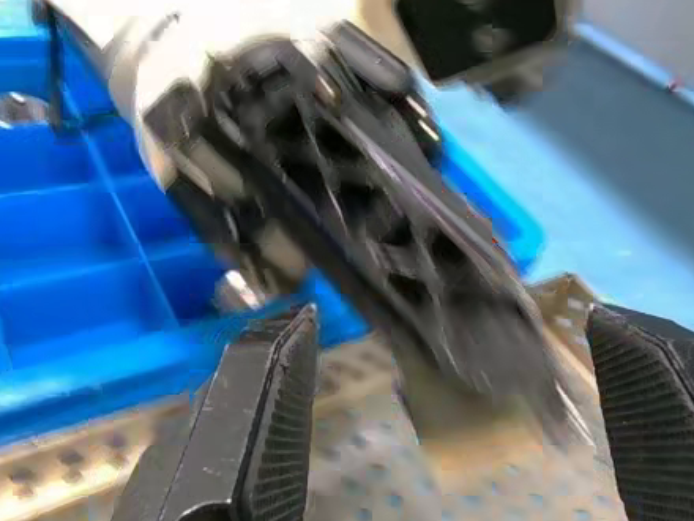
Is the roller at (13, 111) or the spot at pixel (368, 198) the nearer one? -> the spot at pixel (368, 198)
How far does the camera sit from the spot at pixel (138, 286), in meters? -> 0.262 meters
From this vantage point, how far off is the spot at pixel (418, 256), in meters? -> 0.098 meters
Let me know whether the spot at pixel (272, 46) is farther from the camera than 0.06 meters. Yes or no? -> yes
How far away does the spot at pixel (541, 483) sit from the point where this was shot, in meters? -> 0.267 meters
I need to know: is the spot at pixel (650, 73) nearer the camera than the spot at pixel (279, 477) is? Yes or no? -> no
